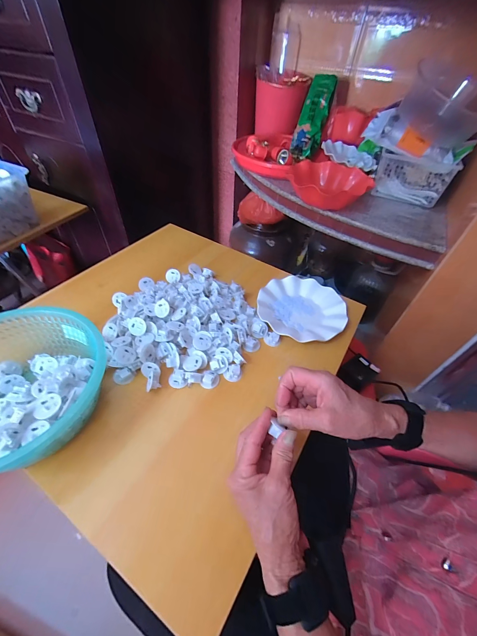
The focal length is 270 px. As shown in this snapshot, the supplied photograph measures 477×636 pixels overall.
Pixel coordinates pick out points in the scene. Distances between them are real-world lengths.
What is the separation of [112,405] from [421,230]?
799 millimetres

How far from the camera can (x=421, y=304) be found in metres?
0.691

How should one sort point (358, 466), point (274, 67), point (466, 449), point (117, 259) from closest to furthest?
1. point (466, 449)
2. point (358, 466)
3. point (117, 259)
4. point (274, 67)

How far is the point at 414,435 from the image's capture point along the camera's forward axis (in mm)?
310

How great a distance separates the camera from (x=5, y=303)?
1.210 m

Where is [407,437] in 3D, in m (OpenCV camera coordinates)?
(0.198, 0.140, 0.311)

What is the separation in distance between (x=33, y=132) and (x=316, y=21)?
0.941 metres

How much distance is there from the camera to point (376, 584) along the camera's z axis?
301mm

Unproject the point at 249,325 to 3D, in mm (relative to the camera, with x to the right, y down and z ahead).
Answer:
(21, 15, 521)

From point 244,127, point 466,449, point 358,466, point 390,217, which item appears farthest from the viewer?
point 244,127

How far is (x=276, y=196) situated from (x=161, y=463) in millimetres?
778

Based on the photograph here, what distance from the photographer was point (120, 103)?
91.4cm

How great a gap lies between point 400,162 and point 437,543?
818mm

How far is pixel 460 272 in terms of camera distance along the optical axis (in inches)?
24.01

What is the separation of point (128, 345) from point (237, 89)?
3.412ft

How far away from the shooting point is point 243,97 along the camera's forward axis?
1010mm

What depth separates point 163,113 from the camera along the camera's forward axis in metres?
0.968

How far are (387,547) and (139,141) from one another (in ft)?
4.259

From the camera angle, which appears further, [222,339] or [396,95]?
[396,95]

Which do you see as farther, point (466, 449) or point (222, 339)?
point (222, 339)

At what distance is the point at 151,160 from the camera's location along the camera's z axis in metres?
1.095

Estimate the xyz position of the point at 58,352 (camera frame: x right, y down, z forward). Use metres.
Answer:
(-0.315, 0.061, 0.466)

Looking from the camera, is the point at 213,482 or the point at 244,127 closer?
the point at 213,482
